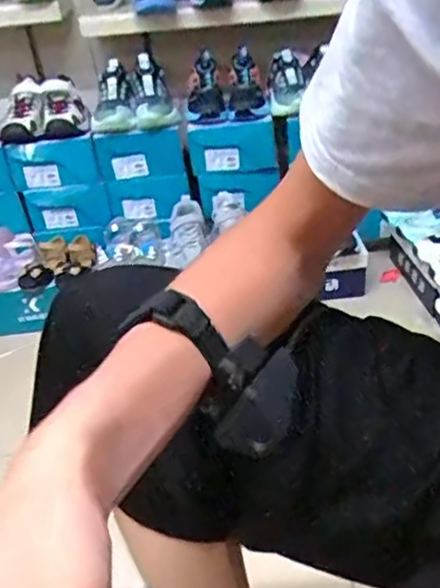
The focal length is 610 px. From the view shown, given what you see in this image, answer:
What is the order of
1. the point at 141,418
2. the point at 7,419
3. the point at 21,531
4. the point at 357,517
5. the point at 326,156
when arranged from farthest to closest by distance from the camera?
the point at 7,419
the point at 357,517
the point at 326,156
the point at 141,418
the point at 21,531

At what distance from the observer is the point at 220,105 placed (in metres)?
1.51

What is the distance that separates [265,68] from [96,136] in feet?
1.45

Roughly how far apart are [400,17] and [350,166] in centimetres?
7.8

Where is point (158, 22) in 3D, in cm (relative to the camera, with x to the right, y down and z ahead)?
(-13.9, -62.0, 149.8)

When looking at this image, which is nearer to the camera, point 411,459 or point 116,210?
point 411,459

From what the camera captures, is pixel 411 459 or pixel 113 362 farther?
pixel 411 459

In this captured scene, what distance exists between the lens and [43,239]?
162.8 cm

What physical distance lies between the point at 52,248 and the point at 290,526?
3.994ft

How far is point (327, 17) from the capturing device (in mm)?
1602

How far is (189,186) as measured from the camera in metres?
1.50

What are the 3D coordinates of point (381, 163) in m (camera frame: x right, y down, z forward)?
(0.088, -0.070, 0.337)

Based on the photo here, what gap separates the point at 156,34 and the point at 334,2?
0.43 metres

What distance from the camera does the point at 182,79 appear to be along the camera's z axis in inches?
59.68

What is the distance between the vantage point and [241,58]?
1.54 metres

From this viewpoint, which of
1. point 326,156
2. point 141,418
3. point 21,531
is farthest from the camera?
point 326,156

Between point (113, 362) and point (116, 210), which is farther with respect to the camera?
point (116, 210)

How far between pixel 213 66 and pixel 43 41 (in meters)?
0.39

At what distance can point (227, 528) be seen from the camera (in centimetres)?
46.0

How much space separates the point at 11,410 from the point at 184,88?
2.846 ft

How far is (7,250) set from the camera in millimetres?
1528

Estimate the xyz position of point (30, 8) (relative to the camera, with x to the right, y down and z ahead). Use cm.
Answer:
(-39.7, -59.8, 139.3)

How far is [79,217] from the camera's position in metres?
1.59
